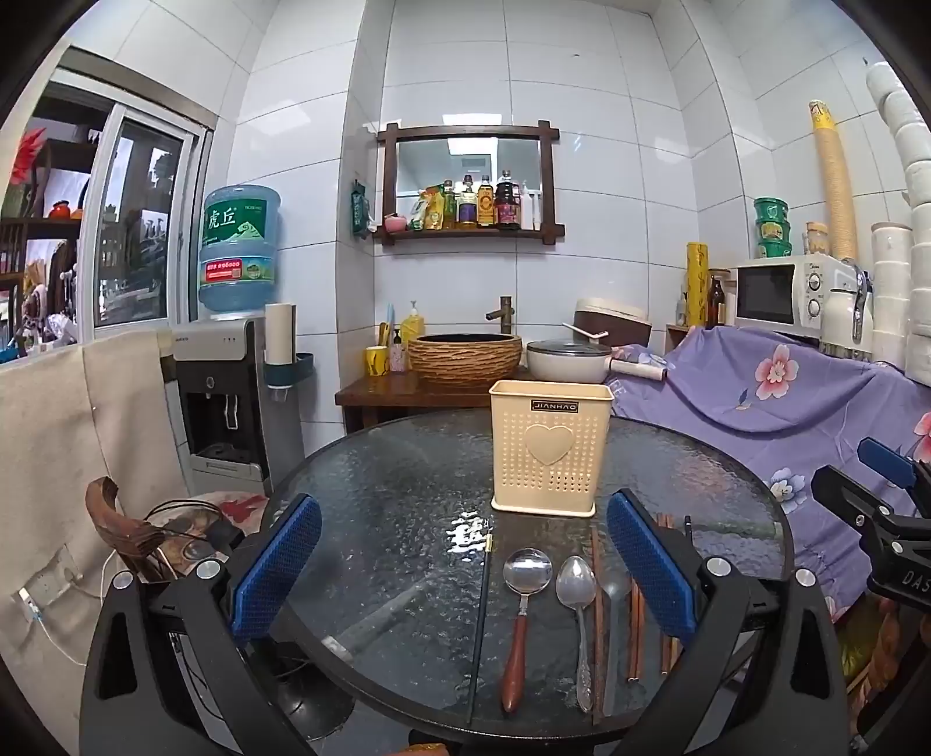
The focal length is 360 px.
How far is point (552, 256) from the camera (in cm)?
138.3
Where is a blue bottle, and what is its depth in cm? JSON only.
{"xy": [239, 250], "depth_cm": 81.3}
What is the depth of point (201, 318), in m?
0.947
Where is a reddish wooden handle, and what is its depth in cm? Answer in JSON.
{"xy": [522, 616], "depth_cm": 25.7}
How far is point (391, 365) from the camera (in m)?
1.365
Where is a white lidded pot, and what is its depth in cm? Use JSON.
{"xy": [567, 361], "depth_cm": 102.6}
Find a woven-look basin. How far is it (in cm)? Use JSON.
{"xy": [464, 361], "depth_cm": 105.8}
